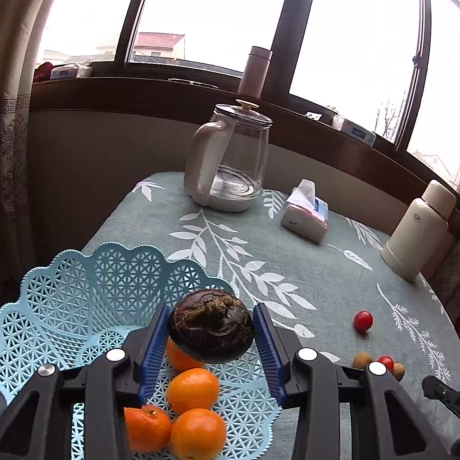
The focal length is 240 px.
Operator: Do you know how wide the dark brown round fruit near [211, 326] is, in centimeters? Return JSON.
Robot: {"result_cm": 4.0}
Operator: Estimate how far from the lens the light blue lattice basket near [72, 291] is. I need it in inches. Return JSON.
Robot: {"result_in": 7.3}
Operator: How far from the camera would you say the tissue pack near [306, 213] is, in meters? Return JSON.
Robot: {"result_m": 0.430}
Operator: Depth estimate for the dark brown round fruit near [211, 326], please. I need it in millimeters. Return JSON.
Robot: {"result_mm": 99}
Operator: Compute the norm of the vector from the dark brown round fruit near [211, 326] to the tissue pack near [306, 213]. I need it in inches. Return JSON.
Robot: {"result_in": 15.4}
